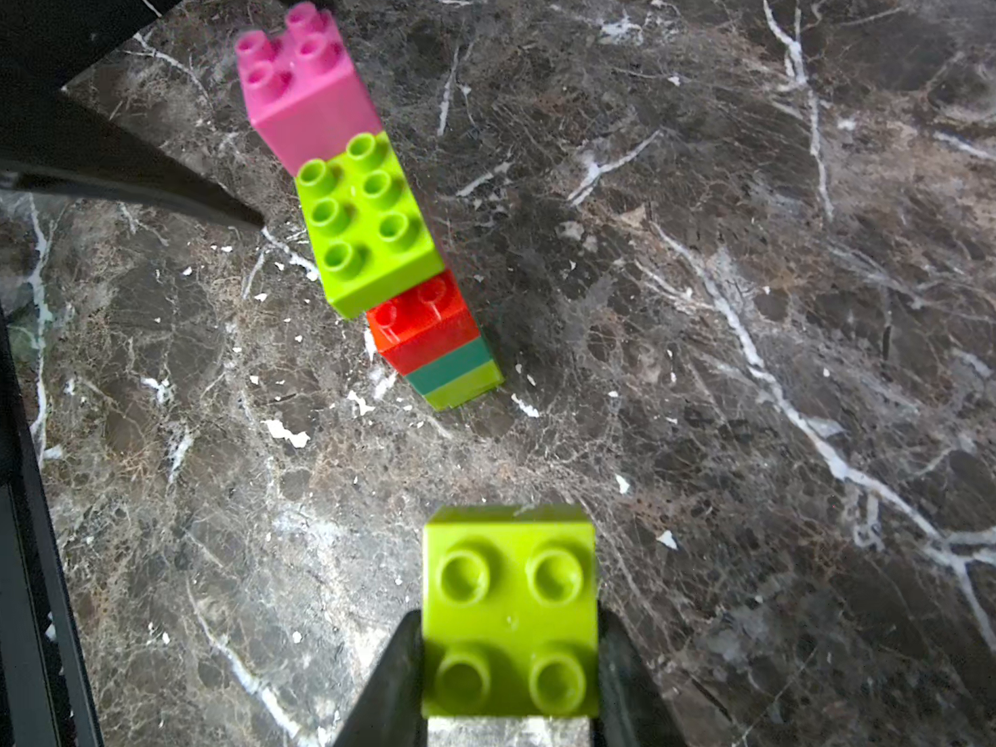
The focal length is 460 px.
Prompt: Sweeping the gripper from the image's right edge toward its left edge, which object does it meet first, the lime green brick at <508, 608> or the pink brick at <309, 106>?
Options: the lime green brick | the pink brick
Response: the lime green brick

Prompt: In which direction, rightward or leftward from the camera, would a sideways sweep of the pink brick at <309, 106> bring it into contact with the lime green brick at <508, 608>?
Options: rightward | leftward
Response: rightward

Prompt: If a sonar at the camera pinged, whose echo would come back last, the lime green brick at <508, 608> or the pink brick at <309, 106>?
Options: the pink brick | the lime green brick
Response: the pink brick

